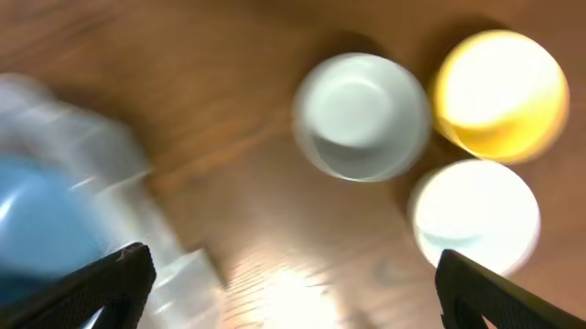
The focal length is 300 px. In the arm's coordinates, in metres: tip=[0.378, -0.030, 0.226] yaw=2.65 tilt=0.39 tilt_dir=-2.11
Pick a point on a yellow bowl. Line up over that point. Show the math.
Yellow bowl: pixel (499, 91)
Spot straight below the gripper: (287, 187)
Offset right in the picture ≈ 0.233 m
Offset up in the picture ≈ 0.107 m
Picture right, in the arm's axes = (cos(yaw), sin(yaw)) = (cos(2.65), sin(2.65)) = (-0.882, 0.472)
Picture up, in the arm's axes = (-sin(yaw), cos(yaw)) = (-0.472, -0.882)
Move = offset right * picture right + offset up * picture up = 0.233 * (-0.882, 0.472) + 0.107 * (-0.472, -0.882) = (-0.256, 0.016) m
New position = tip + move = (0.378, -0.030) + (-0.256, 0.016) = (0.122, -0.014) m
Length of the move = sqrt((-0.256)^2 + 0.016^2) = 0.256 m
Lined up before the move (within 0.02 m)? 0.256 >= 0.02, so no
